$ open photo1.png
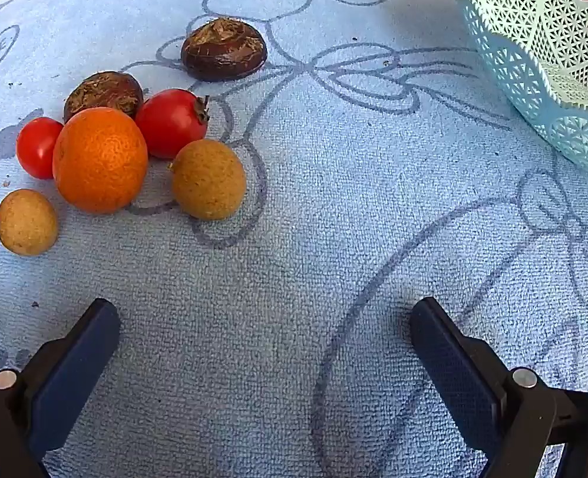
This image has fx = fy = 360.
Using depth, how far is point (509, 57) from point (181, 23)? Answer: About 192 mm.
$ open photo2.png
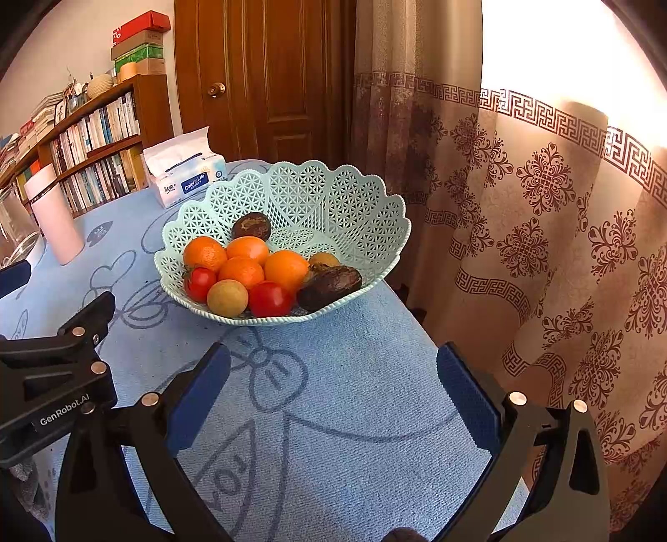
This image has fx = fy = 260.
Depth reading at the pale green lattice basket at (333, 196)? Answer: About 275 mm.
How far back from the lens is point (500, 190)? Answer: About 381 mm.
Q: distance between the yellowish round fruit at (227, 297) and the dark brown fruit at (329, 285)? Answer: About 65 mm.
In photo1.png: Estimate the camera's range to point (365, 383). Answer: About 104 mm.
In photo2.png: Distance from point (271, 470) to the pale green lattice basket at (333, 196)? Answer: About 258 mm.
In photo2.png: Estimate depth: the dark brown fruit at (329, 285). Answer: About 157 mm.
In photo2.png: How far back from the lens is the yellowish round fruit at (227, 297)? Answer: About 151 mm.
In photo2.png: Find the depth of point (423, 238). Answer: About 820 mm.
